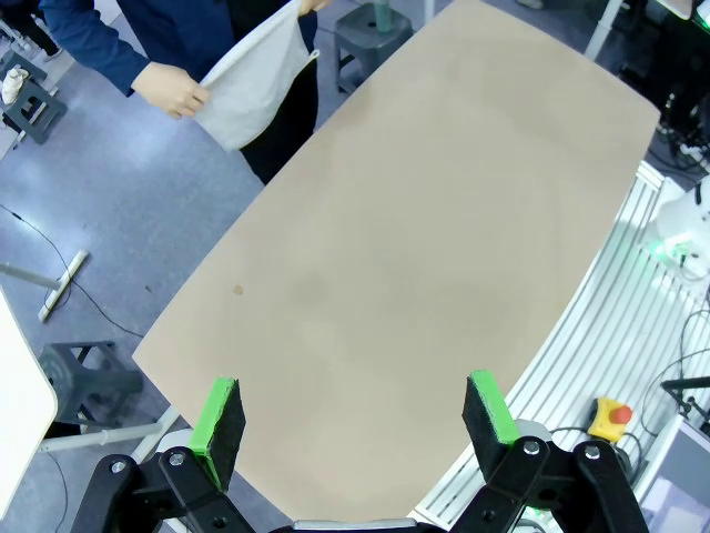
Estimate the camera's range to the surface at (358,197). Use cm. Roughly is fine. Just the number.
75
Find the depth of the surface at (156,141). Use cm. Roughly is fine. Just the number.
197
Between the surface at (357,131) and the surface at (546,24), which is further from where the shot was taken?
surface at (546,24)
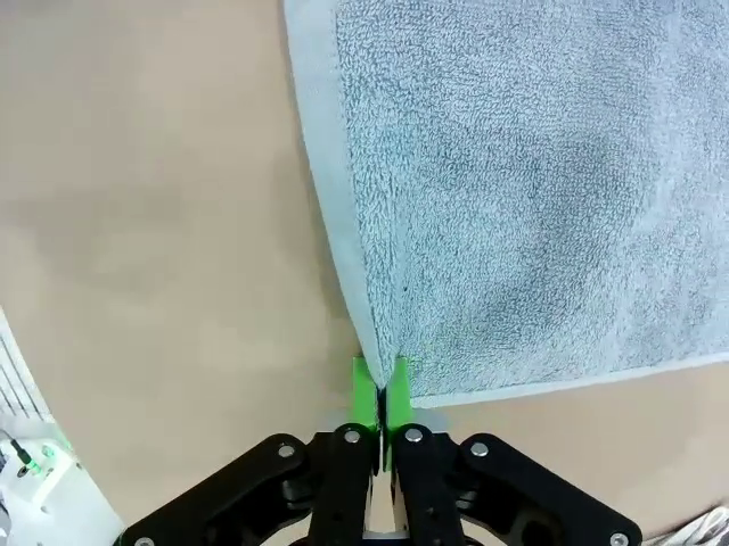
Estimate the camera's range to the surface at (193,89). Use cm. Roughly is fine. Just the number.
12
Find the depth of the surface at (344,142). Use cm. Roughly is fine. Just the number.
13
